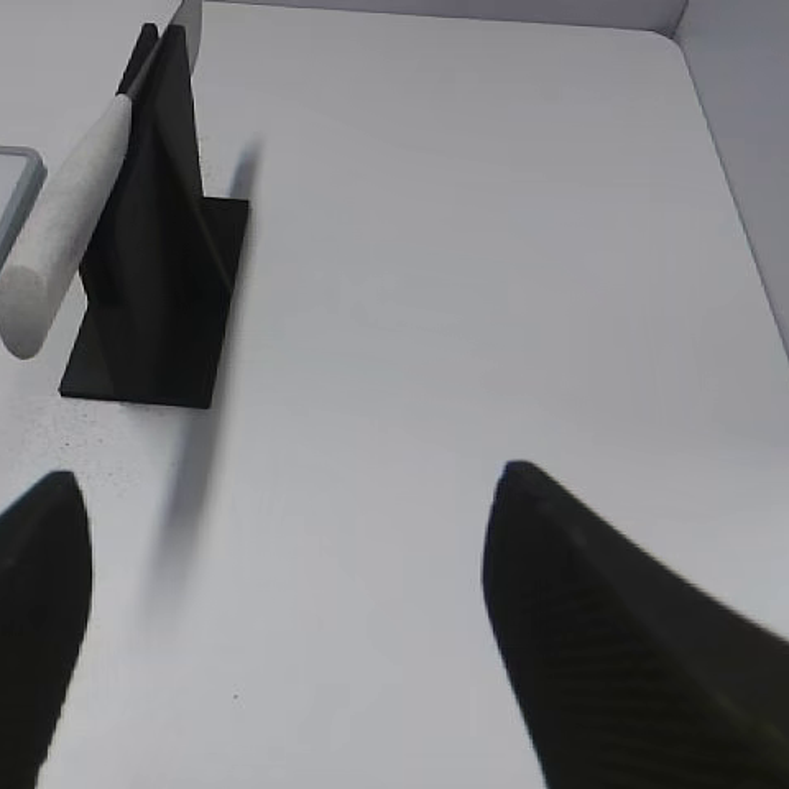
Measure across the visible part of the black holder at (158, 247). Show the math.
Physical size ≈ 17.1 cm
Edges: (132, 401), (193, 100)
Size in pixels = √((193 - 132)² + (401 - 100)²) = 307 px
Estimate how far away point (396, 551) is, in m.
0.375
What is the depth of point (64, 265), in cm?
28.5
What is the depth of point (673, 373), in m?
0.441
